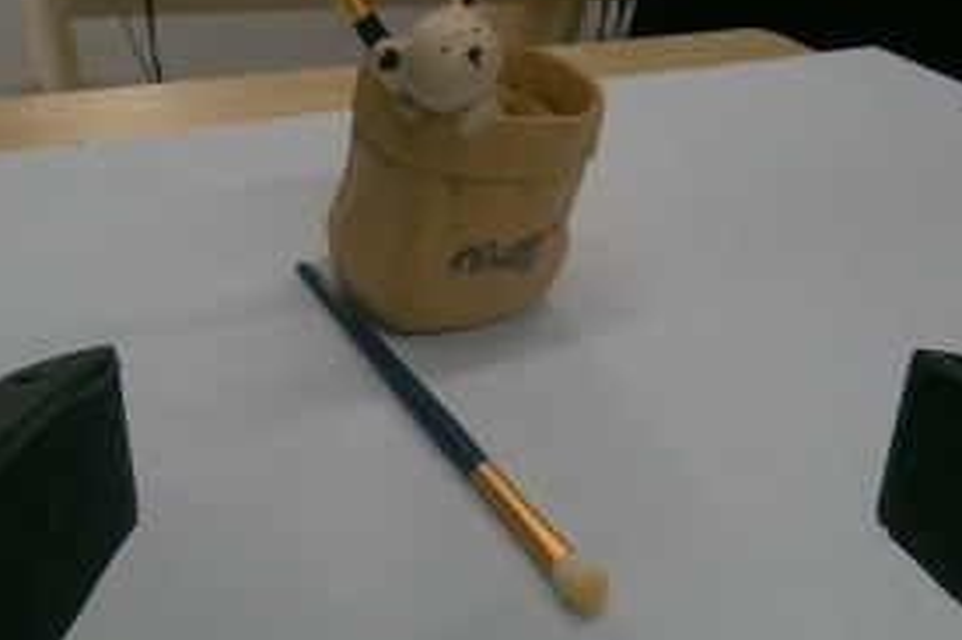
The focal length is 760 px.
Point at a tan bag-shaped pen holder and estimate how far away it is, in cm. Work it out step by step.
Position in the image: (449, 215)
Edge pixels: (347, 165), (570, 210)
Apparent size = sqrt((570 - 347)**2 + (210 - 165)**2) = 227 px
True size ~ 7.3 cm
Depth = focal length * true size / apparent size = 760 * 7.3 / 227 = 24.4 cm
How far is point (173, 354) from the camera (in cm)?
23.5
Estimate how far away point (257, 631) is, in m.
0.172
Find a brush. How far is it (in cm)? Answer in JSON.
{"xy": [578, 582], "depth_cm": 18.4}
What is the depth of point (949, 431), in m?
0.083
